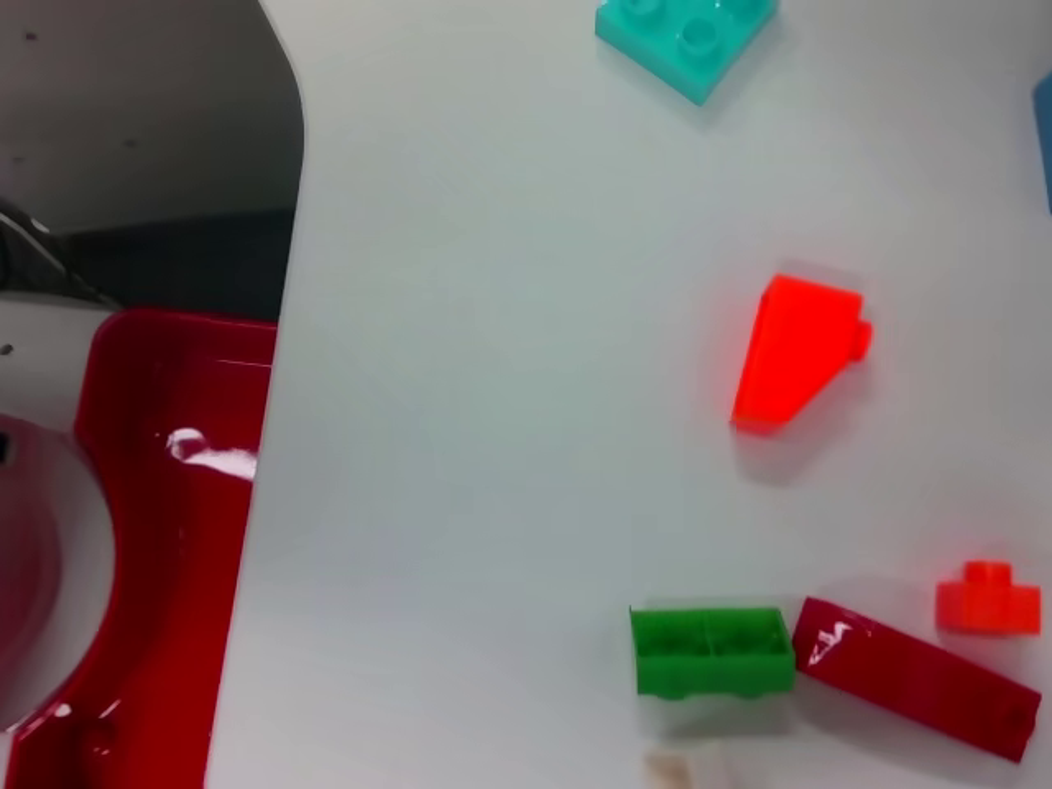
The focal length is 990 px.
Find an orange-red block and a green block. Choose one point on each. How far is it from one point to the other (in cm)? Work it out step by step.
Orange-red block: at (794, 350), depth ≈ 20.7 cm
Green block: at (714, 650), depth ≈ 19.8 cm
Offset in the image plane ≈ 6.3 cm
Depth offset = 20.7 − 19.8 = 0.9 cm
Total distance = √(offset in the image plane² + depth offset²) = √(6.3² + 0.9²) = 6.4 cm
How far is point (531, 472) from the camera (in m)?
0.217
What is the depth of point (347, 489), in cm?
21.7
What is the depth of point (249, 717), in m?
0.208
